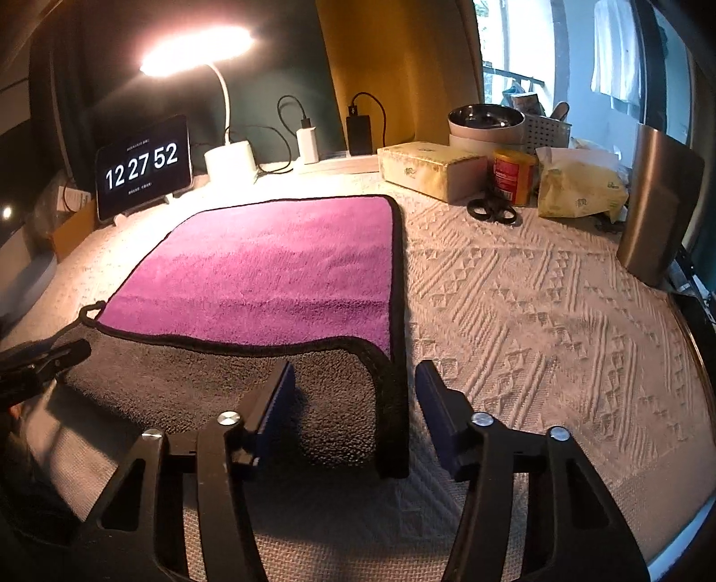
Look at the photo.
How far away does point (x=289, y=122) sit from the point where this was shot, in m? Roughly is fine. about 0.43 m
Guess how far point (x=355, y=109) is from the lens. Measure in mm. about 373 mm
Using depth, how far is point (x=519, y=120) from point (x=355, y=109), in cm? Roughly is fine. about 26 cm
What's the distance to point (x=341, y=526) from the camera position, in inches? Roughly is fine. about 3 in
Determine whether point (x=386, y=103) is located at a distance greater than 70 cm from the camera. no
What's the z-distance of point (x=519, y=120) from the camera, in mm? about 291 mm
